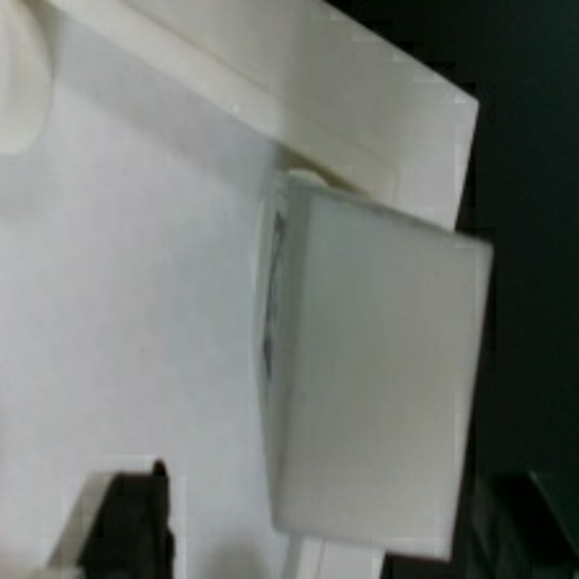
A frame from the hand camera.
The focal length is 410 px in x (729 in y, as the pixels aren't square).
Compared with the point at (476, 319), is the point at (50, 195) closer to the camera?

no

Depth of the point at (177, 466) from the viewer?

16.4 cm

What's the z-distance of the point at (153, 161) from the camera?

15.6 cm

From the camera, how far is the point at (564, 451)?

16.8 cm

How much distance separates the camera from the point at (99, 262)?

15.8 cm

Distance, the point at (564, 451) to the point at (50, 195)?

21.2 cm

